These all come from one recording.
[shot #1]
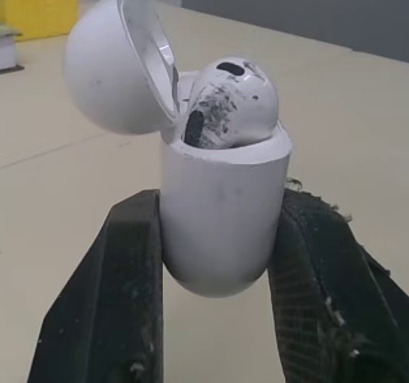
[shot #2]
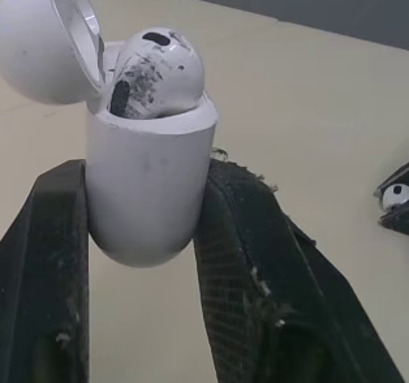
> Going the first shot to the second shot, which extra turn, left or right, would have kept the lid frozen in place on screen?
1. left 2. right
1
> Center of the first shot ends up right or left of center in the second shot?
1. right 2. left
2
